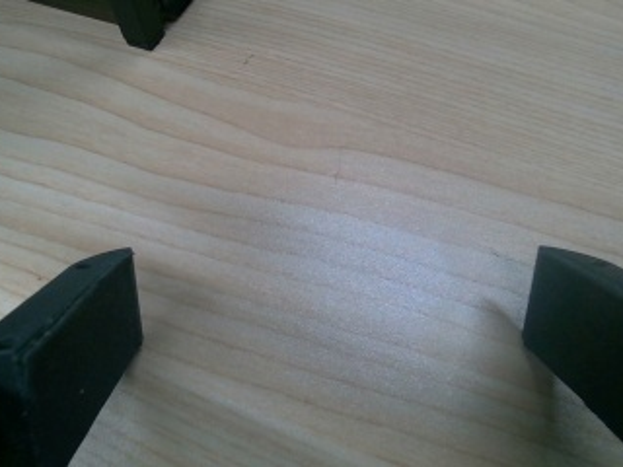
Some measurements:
The image puts the spot at pixel (176, 51) at a depth of 15cm.
The spot at pixel (10, 244) lies at roughly 11cm from the camera.
The range from the camera to the spot at pixel (575, 172) is 13cm.
The range from the camera to the spot at pixel (456, 67) is 15cm.
Along the camera's viewing axis, the spot at pixel (528, 74) is 15cm out.
